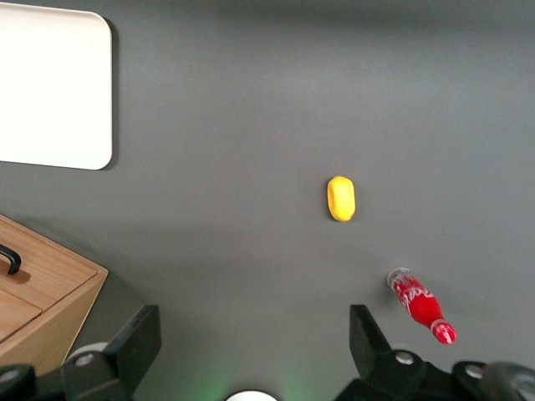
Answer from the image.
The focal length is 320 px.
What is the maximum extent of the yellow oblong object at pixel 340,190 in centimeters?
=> 8.0 centimetres
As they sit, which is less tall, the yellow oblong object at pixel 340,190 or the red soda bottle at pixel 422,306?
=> The yellow oblong object
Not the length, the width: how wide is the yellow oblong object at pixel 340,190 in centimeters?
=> 4.6 centimetres
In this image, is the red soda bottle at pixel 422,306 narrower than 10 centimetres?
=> Yes
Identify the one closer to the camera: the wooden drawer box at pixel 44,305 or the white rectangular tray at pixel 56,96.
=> The wooden drawer box
